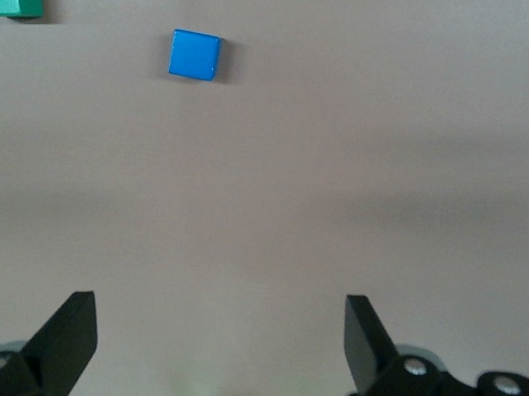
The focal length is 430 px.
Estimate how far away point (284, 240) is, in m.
0.574
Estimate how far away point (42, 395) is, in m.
0.094
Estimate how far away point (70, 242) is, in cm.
58.7
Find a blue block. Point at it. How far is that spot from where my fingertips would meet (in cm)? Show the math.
Where the fingertips would meet: pixel (225, 305), depth ≈ 16.4 cm
Blue block: pixel (195, 51), depth ≈ 46.7 cm
Ahead = object depth - fingertip depth = 46.7 - 16.4 = 30.3 cm
Right of the fingertips ≈ -5.2 cm
Down from the fingertips ≈ -17.0 cm
Distance = √(ahead² + right² + down²) = √(30.3² + (-5.2)² + (-17.0)²) = 35.1 cm
